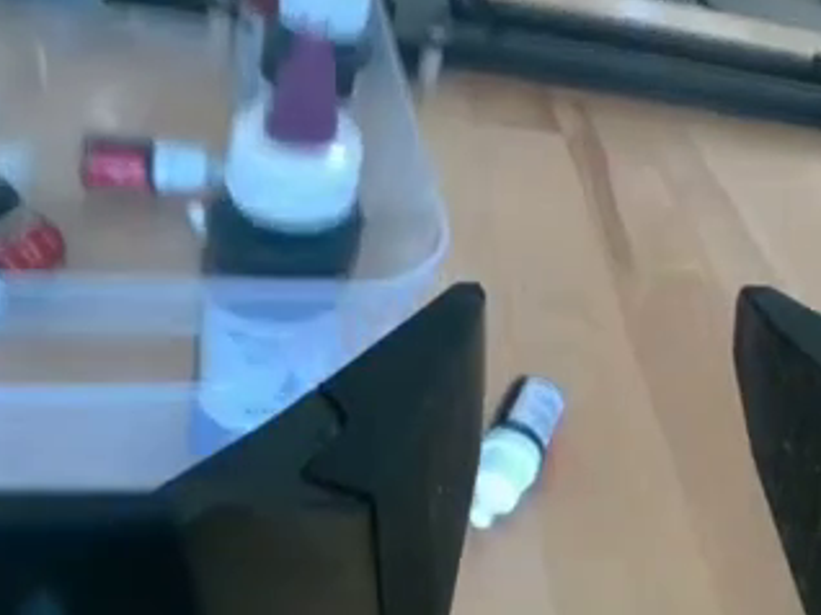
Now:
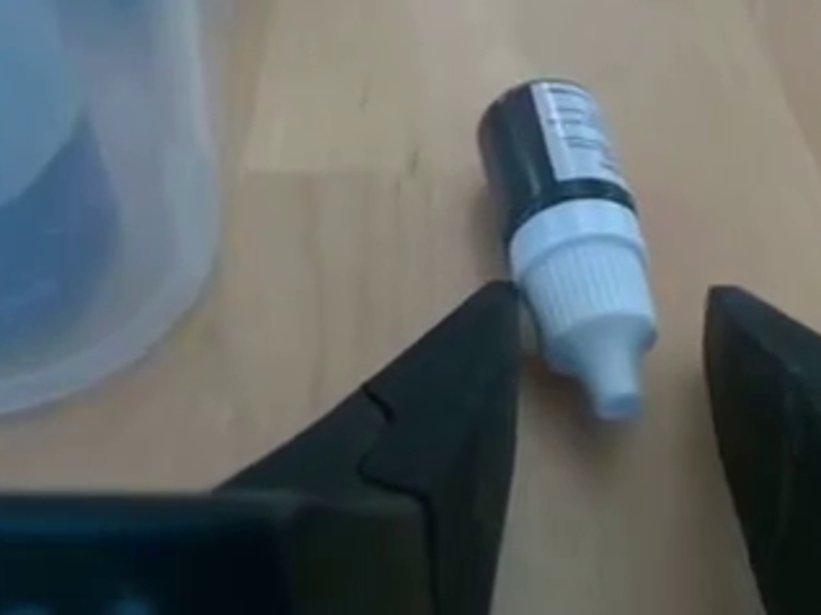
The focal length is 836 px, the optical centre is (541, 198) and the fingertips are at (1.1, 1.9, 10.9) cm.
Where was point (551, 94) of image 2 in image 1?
[536, 383]
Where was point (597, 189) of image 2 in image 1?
[527, 432]
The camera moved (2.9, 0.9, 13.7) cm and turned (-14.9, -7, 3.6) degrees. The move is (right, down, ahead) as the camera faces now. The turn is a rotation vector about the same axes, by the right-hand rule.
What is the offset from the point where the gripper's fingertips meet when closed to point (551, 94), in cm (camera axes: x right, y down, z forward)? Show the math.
Same point in image 1: (536, 383)
Lens distortion: small
Corrected for the turn = (536, 383) rotated by (14.9, 7, -3.6) degrees = (643, 160)
Disparity in x = 643 - 551 = 92 px
Pixels from centre = 643 - 541 = 102 px
Depth = (focal length * move right - pixels from centre * move ahead) / disparity = (836 * 2.9 - 102 * 13.7) / 92 = (2424.4 - 1397.4) / 92 = 1027 / 92 = 11.2 cm
Right of the camera = (x - centre x) * depth / focal length = (551 - 541) * 11.2 / 836 = 0.1 cm
Down from the camera = (y - centre y) * depth / focal length = (94 - 198) * 11.2 / 836 = -1.4 cm
Offset = (right, down, depth) - fingertips = (0.1, -1.4, 11.2) - (1.1, 1.9, 10.9) = (-1.0, -3.3, 0.3) cm
Between the fingers? no
